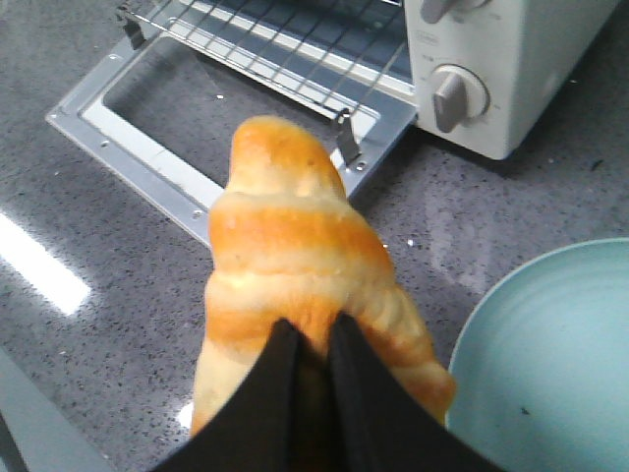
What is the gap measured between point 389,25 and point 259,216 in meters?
0.31

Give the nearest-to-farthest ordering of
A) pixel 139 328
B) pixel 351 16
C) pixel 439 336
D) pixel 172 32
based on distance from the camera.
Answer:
pixel 439 336 → pixel 139 328 → pixel 351 16 → pixel 172 32

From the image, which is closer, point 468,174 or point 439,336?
point 439,336

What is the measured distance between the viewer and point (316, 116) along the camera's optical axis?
1.301 feet

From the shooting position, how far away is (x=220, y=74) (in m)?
0.45

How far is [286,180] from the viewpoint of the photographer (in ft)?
0.44

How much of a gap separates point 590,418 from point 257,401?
0.24m

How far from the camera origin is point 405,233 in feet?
1.07

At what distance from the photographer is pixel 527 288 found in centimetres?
27.4

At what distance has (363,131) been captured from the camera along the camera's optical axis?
1.083ft

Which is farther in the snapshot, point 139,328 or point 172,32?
point 172,32

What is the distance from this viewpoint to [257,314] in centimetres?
11.4

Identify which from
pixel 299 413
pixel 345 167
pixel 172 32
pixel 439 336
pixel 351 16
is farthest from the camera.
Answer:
pixel 172 32

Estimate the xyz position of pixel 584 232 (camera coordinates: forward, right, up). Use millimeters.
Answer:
(297, 163, -4)

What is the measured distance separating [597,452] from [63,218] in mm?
412

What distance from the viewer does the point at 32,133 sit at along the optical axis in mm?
479

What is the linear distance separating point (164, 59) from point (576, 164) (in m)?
0.36

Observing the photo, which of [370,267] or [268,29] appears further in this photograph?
[268,29]

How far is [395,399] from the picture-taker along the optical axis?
0.261 ft

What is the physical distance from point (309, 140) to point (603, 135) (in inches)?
10.69

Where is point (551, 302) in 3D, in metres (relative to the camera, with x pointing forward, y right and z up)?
(0.276, 0.133, -0.044)

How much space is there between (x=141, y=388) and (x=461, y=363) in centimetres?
20.7

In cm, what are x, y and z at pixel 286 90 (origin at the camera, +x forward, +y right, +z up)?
(36.2, -2.4, 10.1)
